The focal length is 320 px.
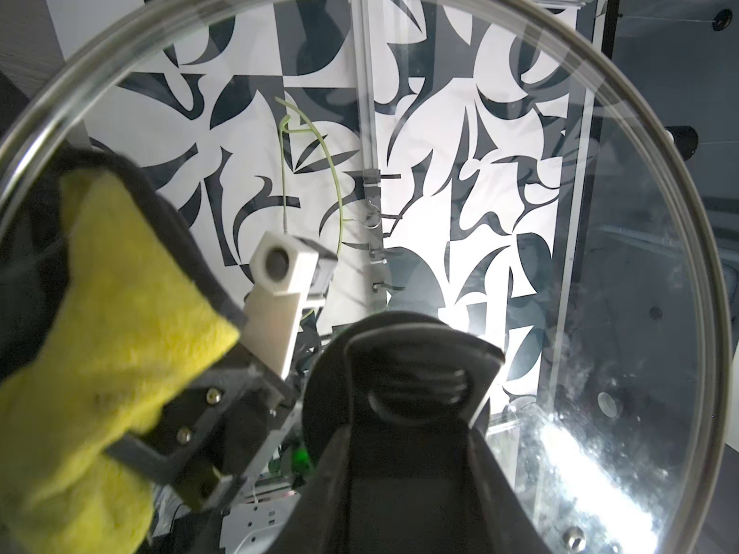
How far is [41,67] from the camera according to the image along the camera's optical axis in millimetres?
466

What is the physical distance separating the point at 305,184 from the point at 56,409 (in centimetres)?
57.7

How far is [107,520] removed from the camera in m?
0.140

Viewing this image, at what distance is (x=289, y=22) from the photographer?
1.850 ft

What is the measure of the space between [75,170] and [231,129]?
0.548 m

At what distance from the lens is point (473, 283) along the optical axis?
765 millimetres

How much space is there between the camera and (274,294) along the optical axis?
0.198 meters

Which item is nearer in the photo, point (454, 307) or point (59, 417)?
point (59, 417)

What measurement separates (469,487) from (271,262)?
0.158 m

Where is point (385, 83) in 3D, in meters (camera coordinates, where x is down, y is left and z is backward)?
(-0.355, -0.034, -0.606)

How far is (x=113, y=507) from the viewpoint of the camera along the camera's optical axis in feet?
0.470

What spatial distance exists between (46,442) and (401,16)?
706 mm

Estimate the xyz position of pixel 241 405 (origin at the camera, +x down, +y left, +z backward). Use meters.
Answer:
(0.065, 0.068, -0.180)

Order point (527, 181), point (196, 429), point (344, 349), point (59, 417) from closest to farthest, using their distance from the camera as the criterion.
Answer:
point (344, 349)
point (59, 417)
point (196, 429)
point (527, 181)

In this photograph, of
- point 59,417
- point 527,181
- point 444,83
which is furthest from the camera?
point 527,181

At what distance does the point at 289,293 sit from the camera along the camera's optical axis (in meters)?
0.196

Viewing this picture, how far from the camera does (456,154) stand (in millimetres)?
665

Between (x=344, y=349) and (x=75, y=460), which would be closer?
(x=344, y=349)

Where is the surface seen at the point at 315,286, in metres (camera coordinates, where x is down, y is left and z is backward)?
(0.005, 0.034, -0.214)

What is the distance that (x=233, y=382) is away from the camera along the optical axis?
6.90 inches

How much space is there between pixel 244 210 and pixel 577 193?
0.774 m

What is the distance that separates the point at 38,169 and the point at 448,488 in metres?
0.157

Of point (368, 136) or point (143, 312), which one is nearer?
point (143, 312)
